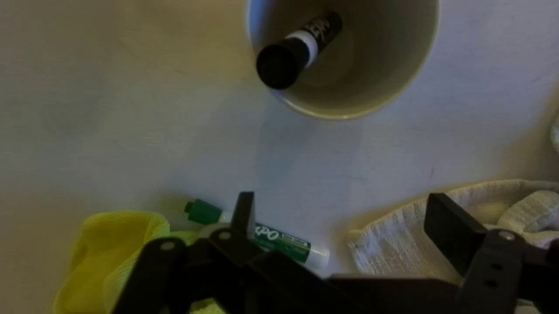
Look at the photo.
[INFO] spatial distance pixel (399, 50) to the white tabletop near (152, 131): 18.7 cm
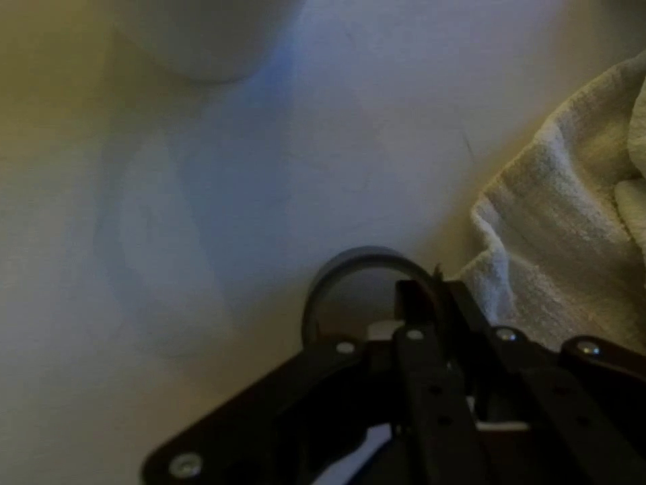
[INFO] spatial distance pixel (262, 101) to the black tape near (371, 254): 6.8 cm
